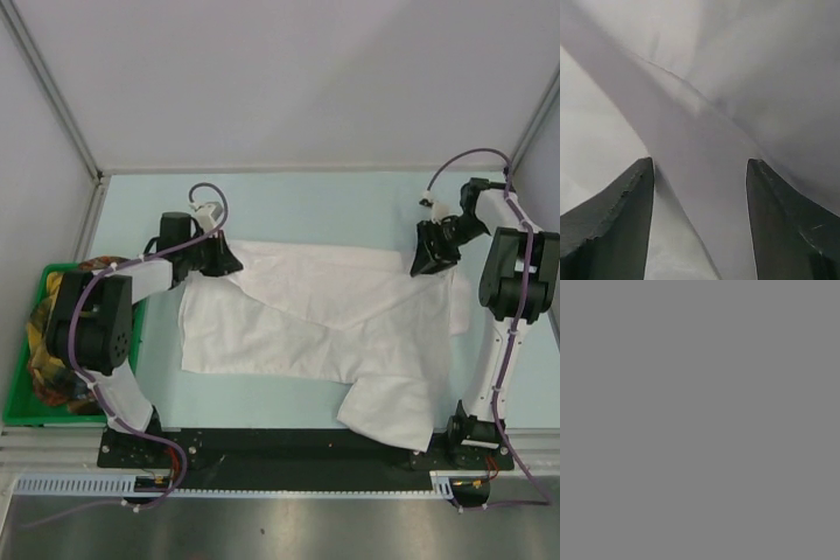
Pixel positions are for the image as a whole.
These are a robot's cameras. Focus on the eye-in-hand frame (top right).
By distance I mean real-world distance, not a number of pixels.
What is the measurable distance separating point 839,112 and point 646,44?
3.02 inches

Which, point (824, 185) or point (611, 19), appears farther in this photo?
point (611, 19)

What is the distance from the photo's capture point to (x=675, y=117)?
0.170 m

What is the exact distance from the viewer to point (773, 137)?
0.143 meters

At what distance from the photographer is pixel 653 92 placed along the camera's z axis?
0.559ft

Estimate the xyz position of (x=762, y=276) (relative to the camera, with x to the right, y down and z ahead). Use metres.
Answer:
(0.017, 0.038, 0.117)

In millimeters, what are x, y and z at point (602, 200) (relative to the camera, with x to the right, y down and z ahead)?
(-24, 15, 102)

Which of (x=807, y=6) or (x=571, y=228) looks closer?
(x=571, y=228)

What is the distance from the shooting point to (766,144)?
5.78 inches

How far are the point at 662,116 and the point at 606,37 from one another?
40 mm

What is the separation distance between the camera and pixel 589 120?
8.29 inches

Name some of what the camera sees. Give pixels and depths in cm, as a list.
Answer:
- shirt [709, 72]: 14.5 cm

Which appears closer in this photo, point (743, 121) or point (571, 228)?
point (571, 228)

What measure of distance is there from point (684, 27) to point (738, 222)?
0.089 meters

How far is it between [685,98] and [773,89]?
0.136 ft

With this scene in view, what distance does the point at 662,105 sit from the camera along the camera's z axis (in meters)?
0.171

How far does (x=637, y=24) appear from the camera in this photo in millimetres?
154

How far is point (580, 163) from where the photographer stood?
0.785ft
